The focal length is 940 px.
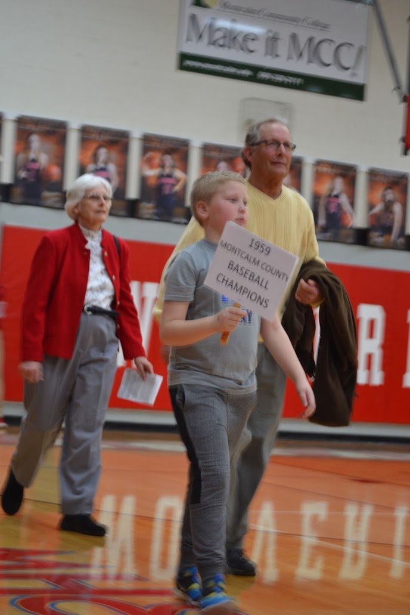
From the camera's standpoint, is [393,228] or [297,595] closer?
[297,595]

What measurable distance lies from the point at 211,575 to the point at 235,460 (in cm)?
63

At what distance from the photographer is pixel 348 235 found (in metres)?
12.0

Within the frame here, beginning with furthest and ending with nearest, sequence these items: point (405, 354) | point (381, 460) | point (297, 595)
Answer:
point (405, 354), point (381, 460), point (297, 595)

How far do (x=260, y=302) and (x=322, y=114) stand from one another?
930cm

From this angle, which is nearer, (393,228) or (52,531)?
(52,531)

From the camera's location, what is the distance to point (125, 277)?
4.93 meters

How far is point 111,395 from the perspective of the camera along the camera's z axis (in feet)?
34.6

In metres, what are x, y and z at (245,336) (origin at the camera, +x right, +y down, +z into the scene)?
(0.14, 0.10, 3.17)

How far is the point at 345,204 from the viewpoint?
11984mm

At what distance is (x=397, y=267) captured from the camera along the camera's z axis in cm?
1234

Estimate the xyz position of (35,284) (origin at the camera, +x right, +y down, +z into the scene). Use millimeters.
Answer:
(-831, -114, 4613)

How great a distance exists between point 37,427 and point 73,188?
1.22 meters

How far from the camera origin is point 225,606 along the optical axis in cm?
280

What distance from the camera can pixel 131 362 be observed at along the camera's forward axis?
1052cm

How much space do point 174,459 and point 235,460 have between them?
498cm

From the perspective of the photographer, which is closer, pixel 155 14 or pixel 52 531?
pixel 52 531

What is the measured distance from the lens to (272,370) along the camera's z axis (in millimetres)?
3842

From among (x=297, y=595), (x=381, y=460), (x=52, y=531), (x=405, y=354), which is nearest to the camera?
(x=297, y=595)

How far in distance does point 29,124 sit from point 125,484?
5.45 meters

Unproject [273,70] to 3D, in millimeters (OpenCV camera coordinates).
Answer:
(820, -2852, 11320)

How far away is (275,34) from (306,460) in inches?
203

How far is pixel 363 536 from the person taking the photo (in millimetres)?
4977
